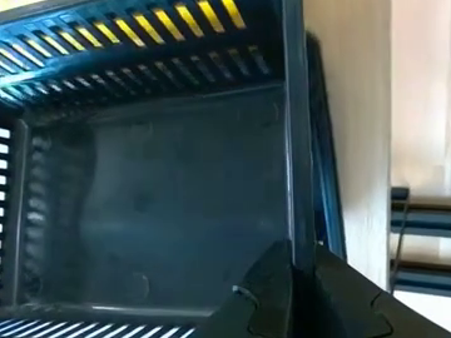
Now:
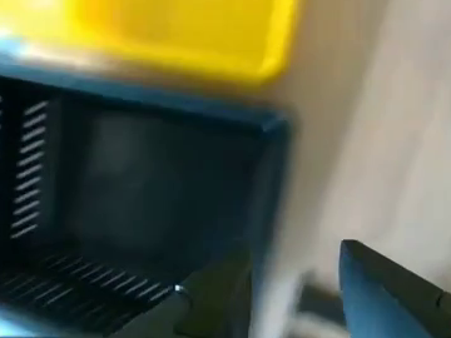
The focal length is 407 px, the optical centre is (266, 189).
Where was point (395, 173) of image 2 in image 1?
out of view
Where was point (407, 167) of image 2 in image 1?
out of view
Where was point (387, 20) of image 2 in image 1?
out of view
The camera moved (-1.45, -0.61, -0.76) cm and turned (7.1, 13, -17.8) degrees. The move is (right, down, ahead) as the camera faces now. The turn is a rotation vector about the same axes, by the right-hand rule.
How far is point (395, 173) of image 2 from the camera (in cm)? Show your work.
Same point in image 1: out of view, so can't triangulate
Depth by eye ≈ 33.3 cm
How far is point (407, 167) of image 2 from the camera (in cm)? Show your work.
Same point in image 1: out of view, so can't triangulate
Depth by eye ≈ 33.0 cm
